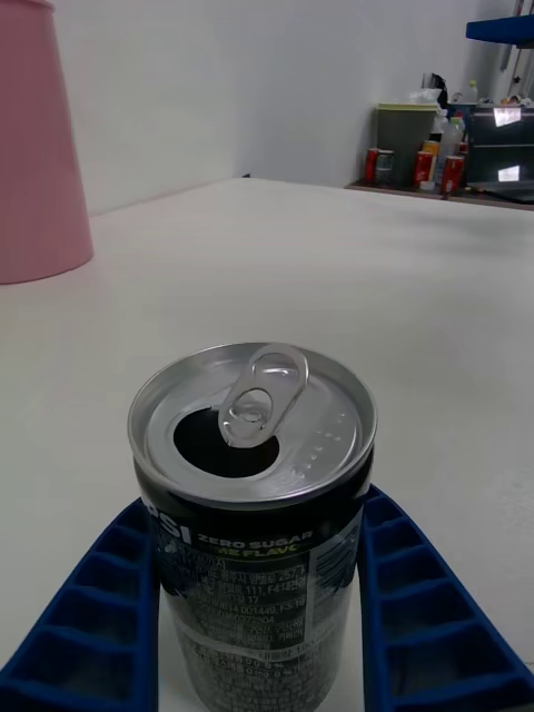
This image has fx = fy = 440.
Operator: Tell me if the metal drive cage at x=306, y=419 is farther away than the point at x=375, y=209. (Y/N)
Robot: I don't see any metal drive cage in this image.
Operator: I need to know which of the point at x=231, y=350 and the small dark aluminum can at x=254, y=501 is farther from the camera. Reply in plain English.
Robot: Of the point at x=231, y=350 and the small dark aluminum can at x=254, y=501, the more remote from the camera is the point at x=231, y=350.
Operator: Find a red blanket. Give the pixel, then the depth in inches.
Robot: I can't see the red blanket here.
